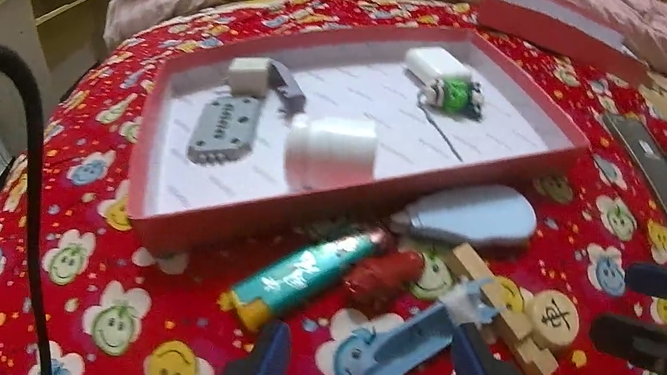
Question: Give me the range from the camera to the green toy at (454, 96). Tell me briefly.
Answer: Depth: 23.3 cm.

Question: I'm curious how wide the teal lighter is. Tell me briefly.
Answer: 2.2 cm or so.

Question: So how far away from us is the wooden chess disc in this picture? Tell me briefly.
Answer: Around 14.9 cm.

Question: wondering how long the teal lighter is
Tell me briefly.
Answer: About 7.7 cm, I think.

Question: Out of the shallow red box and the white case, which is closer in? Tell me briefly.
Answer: Going with the shallow red box.

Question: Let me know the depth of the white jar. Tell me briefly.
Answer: The white jar sits about 15.7 cm away.

